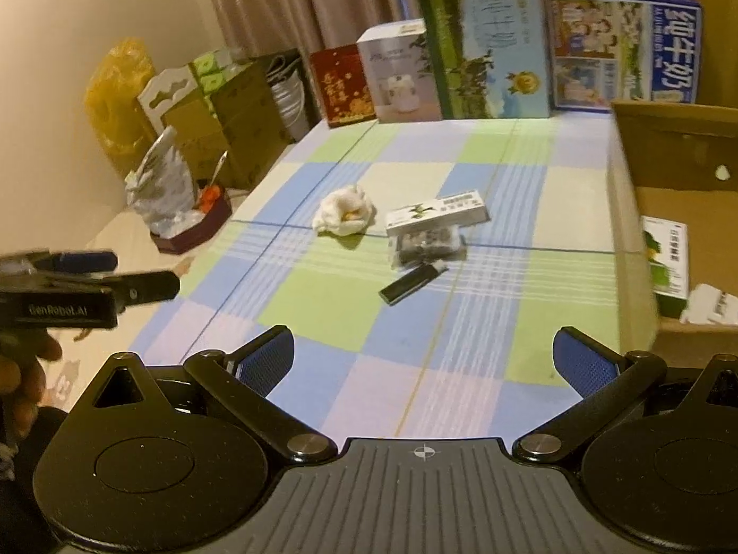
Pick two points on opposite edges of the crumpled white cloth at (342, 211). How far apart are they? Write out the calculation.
Real size ≈ 6.4 cm
Edge pixels: (339, 188), (347, 236)
Size in the image = √((347 - 339)² + (236 - 188)²) = 49 px
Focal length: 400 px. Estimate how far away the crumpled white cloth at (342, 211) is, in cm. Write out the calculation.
Distance = focal length × real size / size in the image = 400 × 6.4 / 49 = 52.2 cm
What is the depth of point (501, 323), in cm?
38.6
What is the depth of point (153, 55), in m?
1.46
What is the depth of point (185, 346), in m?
0.43
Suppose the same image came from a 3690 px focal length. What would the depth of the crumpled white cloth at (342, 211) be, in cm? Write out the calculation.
Distance = focal length × real size / size in the image = 3690 × 6.4 / 49 = 482.0 cm
